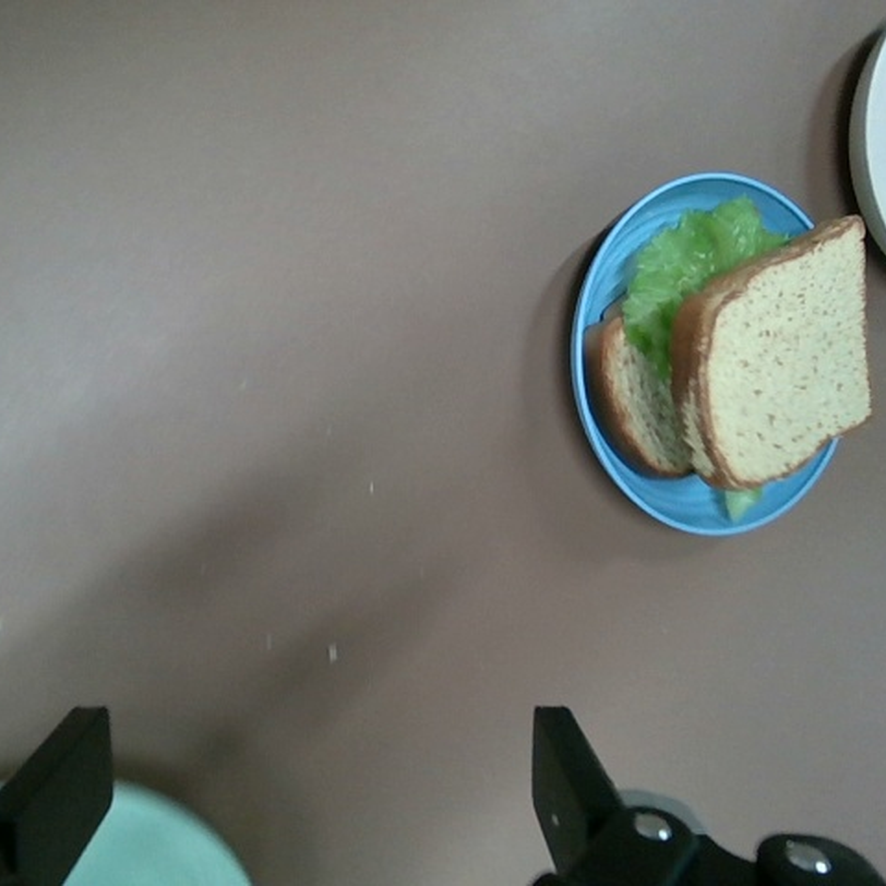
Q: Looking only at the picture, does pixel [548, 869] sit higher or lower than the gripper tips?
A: lower
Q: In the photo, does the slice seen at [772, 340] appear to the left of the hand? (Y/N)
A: N
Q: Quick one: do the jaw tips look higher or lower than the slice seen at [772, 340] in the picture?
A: lower
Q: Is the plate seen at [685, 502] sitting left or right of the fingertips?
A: right
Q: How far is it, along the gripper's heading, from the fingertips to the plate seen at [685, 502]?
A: 24.3 cm
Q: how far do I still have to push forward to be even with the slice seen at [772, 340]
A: 19.4 cm
